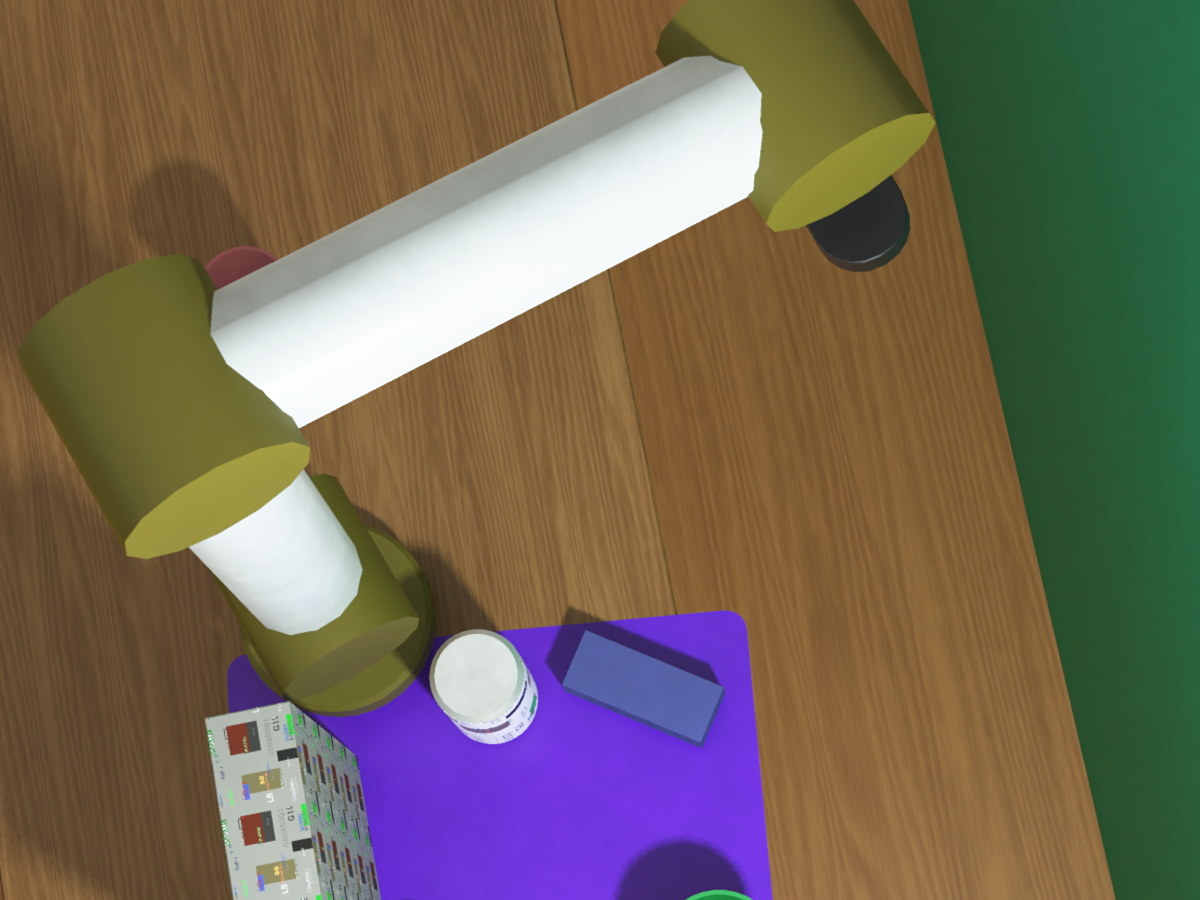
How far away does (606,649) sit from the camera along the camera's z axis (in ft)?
6.524

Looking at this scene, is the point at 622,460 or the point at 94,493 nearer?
the point at 94,493

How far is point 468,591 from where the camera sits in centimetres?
204.3

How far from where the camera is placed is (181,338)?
4.539ft

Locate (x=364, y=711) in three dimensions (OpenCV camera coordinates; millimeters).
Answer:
(-173, 192, 2016)

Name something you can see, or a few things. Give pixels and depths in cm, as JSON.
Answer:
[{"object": "can", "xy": [484, 686], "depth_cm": 190.2}]

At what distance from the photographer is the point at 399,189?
211.9cm

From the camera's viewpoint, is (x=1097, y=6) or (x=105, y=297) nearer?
(x=105, y=297)

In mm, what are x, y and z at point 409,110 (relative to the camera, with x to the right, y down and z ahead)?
(-148, -264, 2133)

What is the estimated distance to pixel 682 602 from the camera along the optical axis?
2.736 meters

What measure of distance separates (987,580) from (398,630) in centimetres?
98.2

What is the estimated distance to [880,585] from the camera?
2.727 metres

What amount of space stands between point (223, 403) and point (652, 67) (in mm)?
1559

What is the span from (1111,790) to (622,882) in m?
0.705

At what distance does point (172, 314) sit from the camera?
1.388 meters

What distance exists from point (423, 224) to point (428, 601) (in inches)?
24.71

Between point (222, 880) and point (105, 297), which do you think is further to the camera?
point (222, 880)

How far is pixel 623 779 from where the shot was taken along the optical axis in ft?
6.571
